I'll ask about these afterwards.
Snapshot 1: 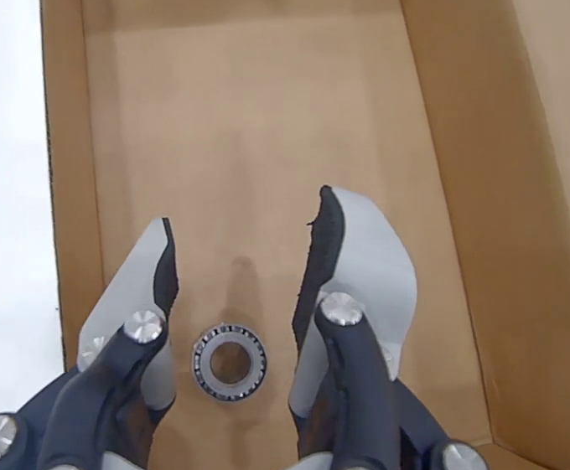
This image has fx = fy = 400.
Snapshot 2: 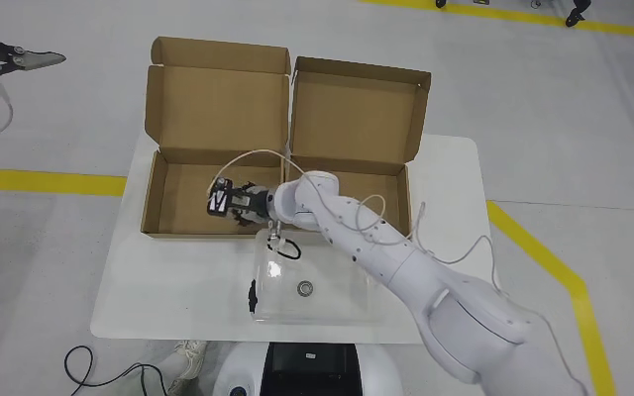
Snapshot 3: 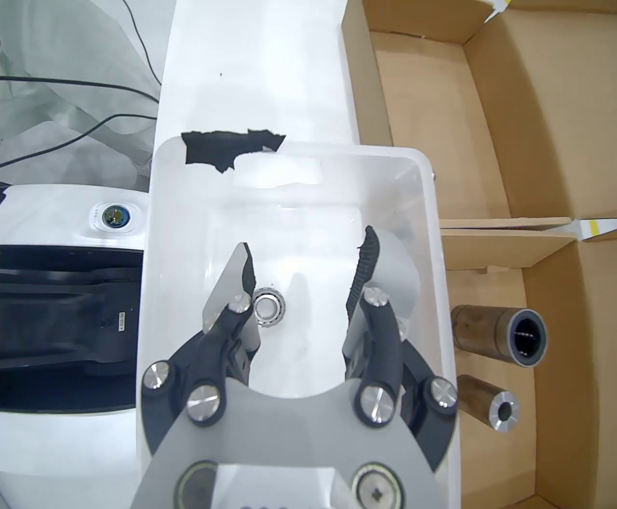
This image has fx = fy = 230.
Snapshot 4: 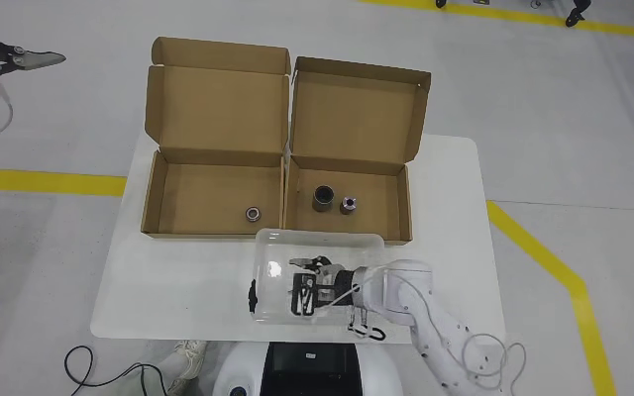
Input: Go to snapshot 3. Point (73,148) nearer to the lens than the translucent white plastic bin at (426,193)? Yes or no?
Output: No.
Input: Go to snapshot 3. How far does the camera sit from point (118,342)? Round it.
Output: It's 47 centimetres away.
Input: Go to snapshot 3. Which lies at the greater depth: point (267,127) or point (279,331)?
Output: Probably point (267,127).
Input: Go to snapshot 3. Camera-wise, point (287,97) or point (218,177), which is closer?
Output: Point (218,177) is in front.
